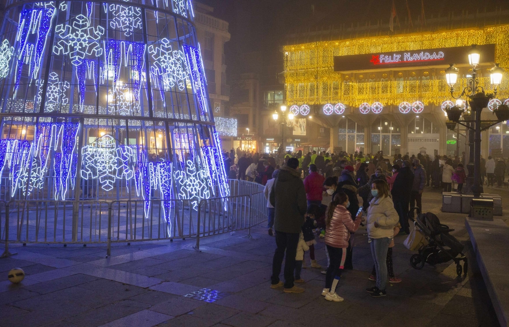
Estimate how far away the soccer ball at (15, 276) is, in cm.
670.3
